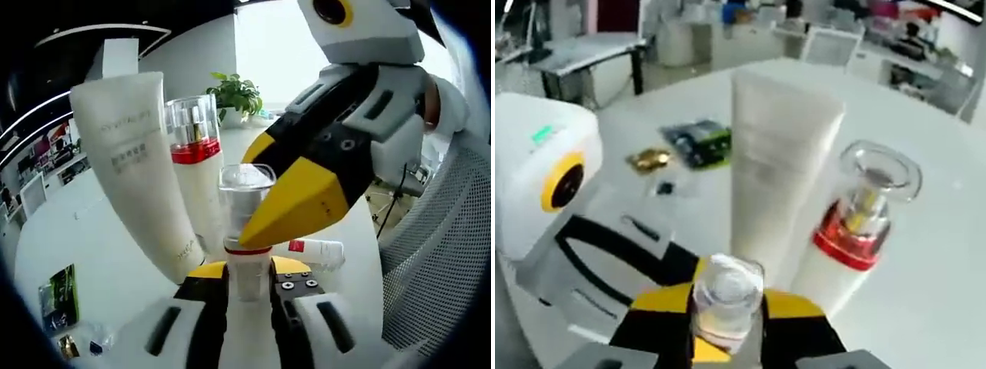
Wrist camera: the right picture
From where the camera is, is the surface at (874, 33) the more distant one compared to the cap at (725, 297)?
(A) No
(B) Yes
B

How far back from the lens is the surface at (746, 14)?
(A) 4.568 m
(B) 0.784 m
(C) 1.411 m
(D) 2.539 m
D

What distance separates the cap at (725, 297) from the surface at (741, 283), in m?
0.009 m

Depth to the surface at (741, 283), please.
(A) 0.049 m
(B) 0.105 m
B

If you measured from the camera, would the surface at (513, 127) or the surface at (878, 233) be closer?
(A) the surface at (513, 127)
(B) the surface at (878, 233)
A

